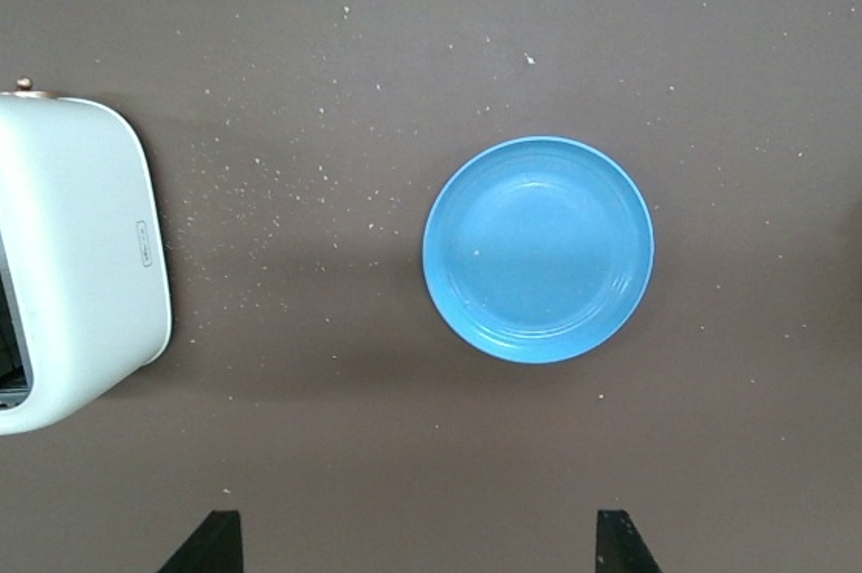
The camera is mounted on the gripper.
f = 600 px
Q1. Camera's-eye view: which sideways move, right or left, would carry the gripper clear of the white toaster? Answer in JSON.
A1. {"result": "right"}

Q2. Of the gripper's right or left sides in the wrist camera view, which one has the white toaster? Answer in JSON.
A2. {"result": "left"}

